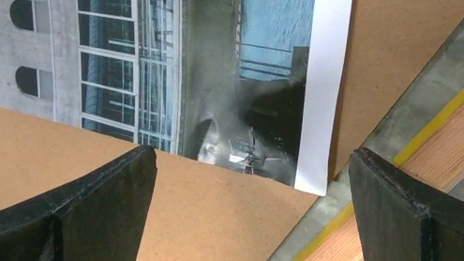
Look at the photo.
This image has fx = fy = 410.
### How far sideways must you move the gripper to be aligned with the pane at 104,33? Spell it out.
Left by eight centimetres

### How much more forward travel do the fingers need to be level with the pane at 104,33? Spell it out.
Eight centimetres

